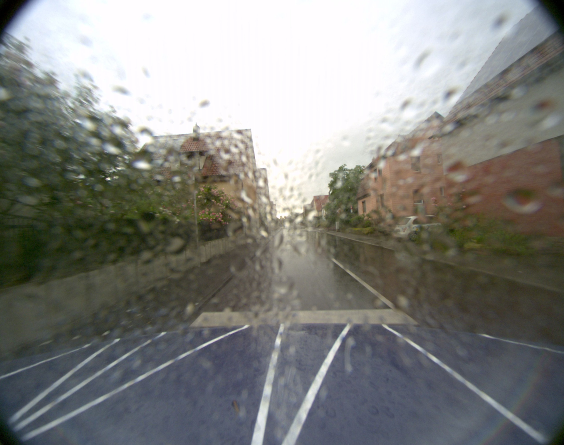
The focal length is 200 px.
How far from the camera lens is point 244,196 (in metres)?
15.1

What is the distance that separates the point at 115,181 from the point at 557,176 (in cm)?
1275

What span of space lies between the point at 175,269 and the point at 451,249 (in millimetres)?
10572

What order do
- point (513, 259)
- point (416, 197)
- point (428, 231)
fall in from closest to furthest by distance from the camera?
point (513, 259)
point (428, 231)
point (416, 197)

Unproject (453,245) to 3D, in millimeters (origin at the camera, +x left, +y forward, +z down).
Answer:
(-7239, 8417, 898)

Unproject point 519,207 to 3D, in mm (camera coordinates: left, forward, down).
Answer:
(-9046, 7586, -656)

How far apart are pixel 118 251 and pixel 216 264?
13.7ft

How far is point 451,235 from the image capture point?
9.73 meters

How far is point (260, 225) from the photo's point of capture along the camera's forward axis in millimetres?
22489

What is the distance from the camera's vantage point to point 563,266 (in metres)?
5.64

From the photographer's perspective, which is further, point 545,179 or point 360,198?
point 360,198

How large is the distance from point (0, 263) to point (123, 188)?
2.24 metres

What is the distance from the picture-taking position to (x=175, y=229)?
575cm

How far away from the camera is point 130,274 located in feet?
13.2

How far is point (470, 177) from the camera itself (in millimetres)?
9500

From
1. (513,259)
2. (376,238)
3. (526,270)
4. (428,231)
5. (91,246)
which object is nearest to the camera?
(91,246)

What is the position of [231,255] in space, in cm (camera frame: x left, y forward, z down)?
(266, 1022, 160)

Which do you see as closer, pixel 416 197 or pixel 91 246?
pixel 91 246

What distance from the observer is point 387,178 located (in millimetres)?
17339

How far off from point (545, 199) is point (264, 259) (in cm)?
1059

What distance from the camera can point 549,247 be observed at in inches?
262

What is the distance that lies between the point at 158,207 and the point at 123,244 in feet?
14.9
